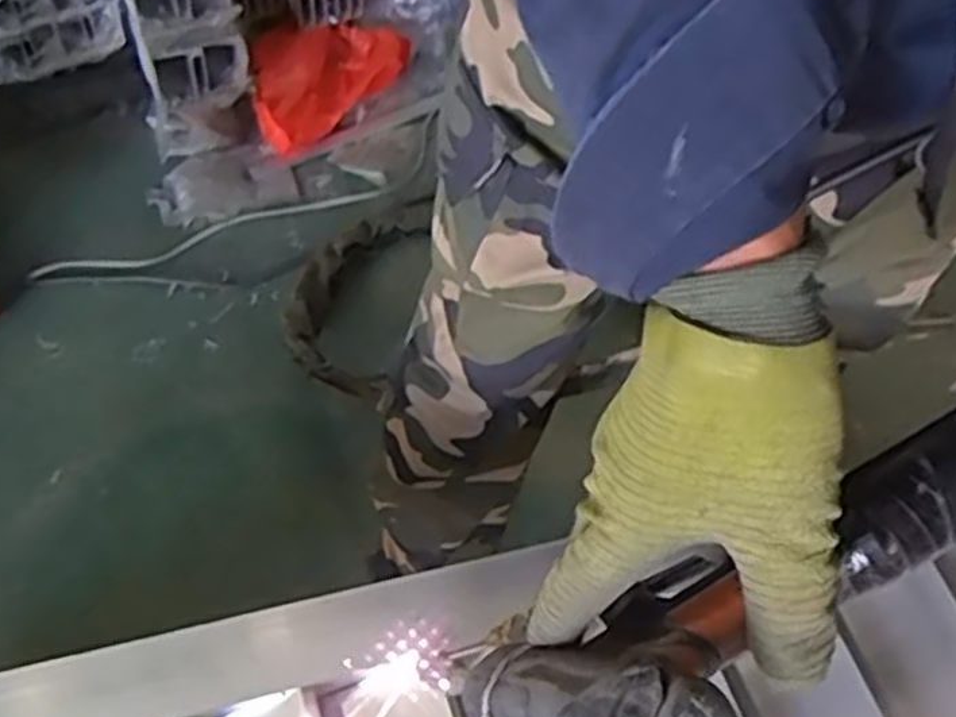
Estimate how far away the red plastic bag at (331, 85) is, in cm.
140.9
